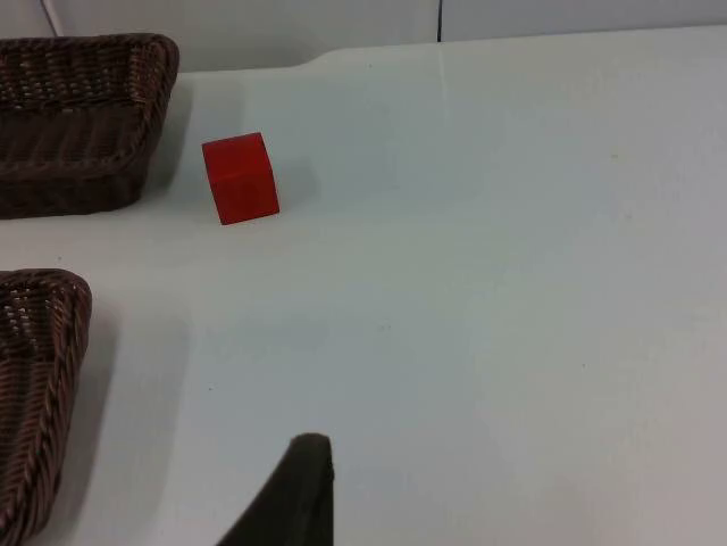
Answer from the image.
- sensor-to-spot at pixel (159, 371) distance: 47.6 centimetres
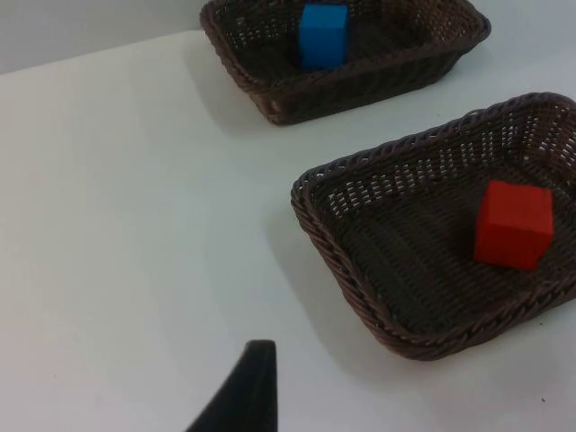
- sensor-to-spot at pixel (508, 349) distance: 42.8 centimetres
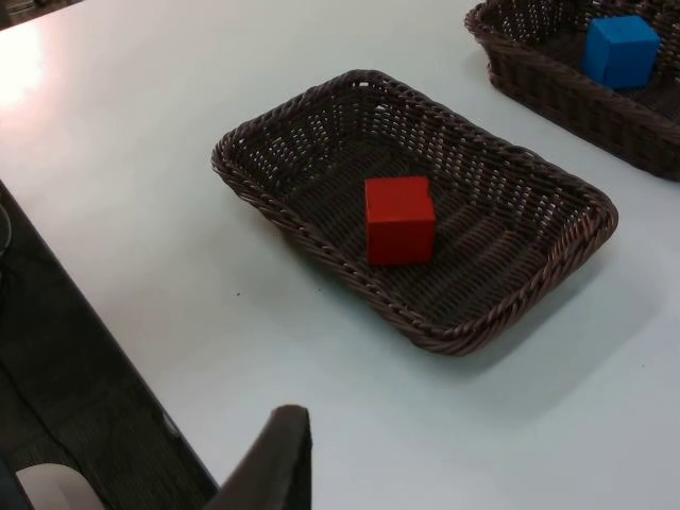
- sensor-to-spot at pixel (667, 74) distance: 66.4 centimetres
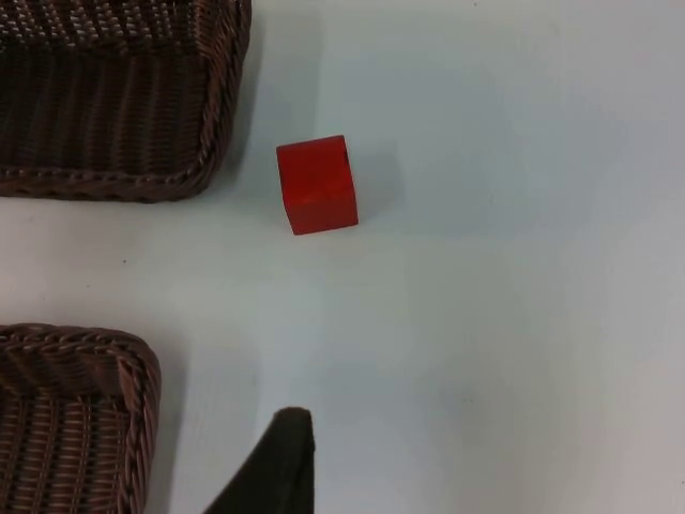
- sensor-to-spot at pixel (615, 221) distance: 46.8 centimetres
